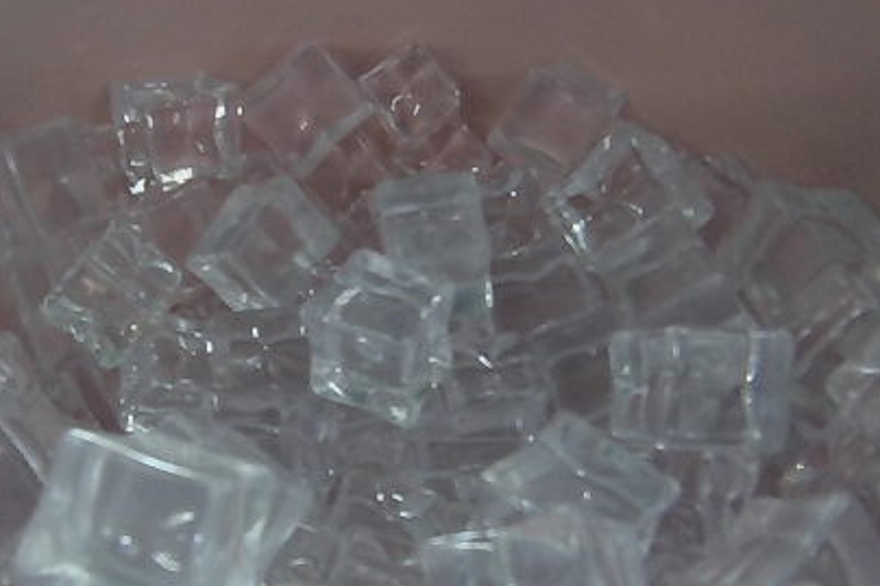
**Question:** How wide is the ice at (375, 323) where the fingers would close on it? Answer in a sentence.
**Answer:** To fit around the ice at (375, 323), the fingers should spread 3.0 cm.

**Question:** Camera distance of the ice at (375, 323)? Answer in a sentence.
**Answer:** From where the picture was taken, the ice at (375, 323) is about 19.0 cm away.

